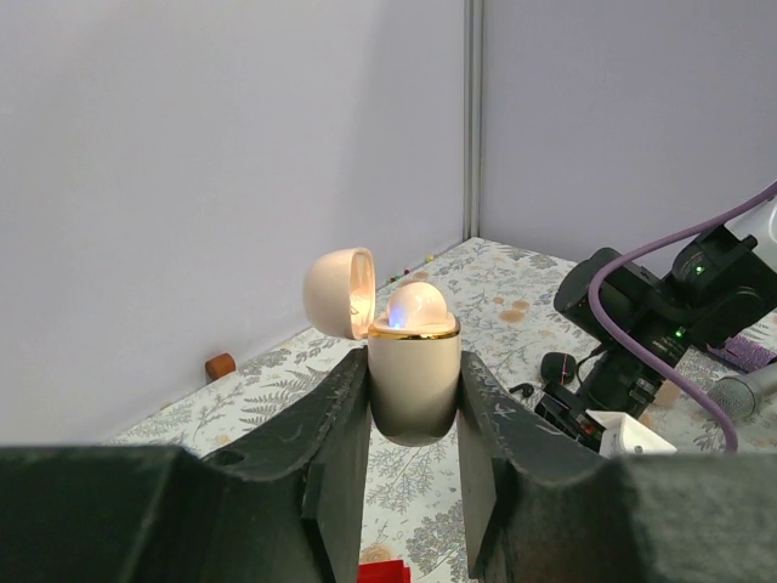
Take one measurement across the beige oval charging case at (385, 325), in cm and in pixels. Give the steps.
Actual size ≈ 4.9 cm
Edges: (339, 251), (449, 426)
Size in the image = √((449 - 339)² + (426 - 251)²) = 207 px
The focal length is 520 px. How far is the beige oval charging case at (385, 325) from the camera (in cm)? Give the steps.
Depth = focal length × actual size / size in the image = 520 × 4.9 / 207 = 12.3 cm
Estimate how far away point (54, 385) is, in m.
0.56
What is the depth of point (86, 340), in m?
0.57
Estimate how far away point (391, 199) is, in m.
0.92
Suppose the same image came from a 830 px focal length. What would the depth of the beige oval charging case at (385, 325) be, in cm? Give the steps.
Depth = focal length × actual size / size in the image = 830 × 4.9 / 207 = 19.6 cm
